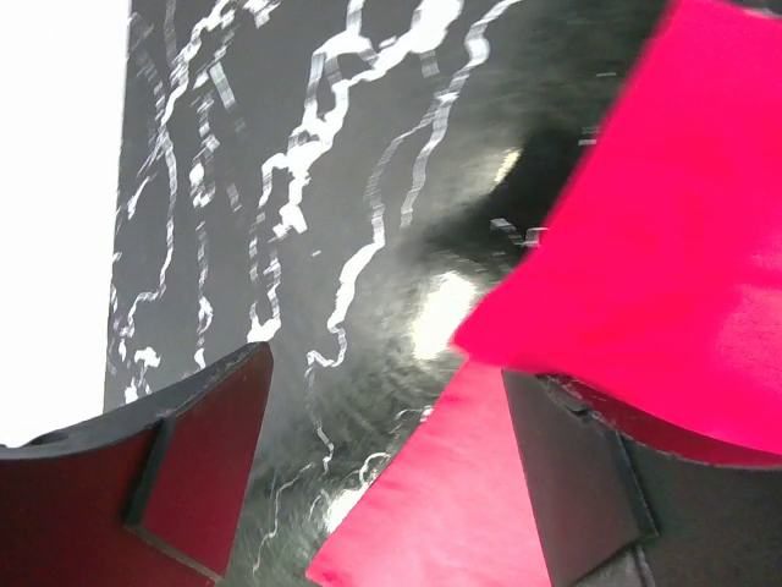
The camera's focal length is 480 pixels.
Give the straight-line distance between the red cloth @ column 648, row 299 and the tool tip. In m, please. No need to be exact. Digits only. 0.08
